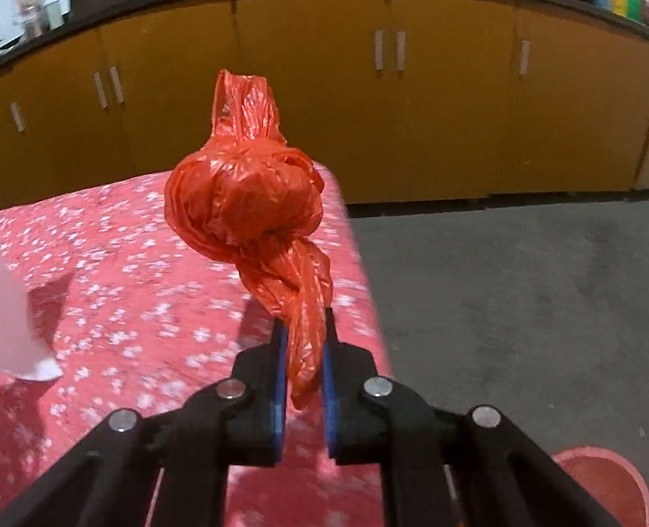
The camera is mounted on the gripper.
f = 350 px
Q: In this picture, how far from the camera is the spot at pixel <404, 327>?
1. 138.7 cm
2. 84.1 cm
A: 2
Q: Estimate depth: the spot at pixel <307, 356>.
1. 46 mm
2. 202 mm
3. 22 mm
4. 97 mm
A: 4
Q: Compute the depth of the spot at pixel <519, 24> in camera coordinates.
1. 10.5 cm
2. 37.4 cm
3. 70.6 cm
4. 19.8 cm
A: 3
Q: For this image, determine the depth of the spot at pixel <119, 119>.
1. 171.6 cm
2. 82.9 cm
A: 2
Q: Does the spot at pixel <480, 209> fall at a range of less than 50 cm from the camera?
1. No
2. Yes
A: 1
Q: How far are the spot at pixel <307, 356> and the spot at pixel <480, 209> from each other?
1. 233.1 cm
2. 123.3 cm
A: 2
